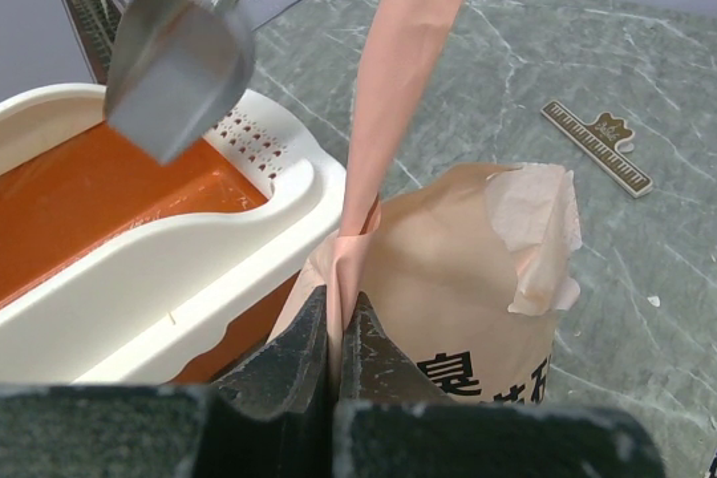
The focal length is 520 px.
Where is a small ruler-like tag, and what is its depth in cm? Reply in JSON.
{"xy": [604, 137], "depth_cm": 50.3}
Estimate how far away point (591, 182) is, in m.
0.484
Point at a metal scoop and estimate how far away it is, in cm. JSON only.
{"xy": [183, 60], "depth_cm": 31.9}
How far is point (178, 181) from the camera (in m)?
0.546
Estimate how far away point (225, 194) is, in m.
0.544
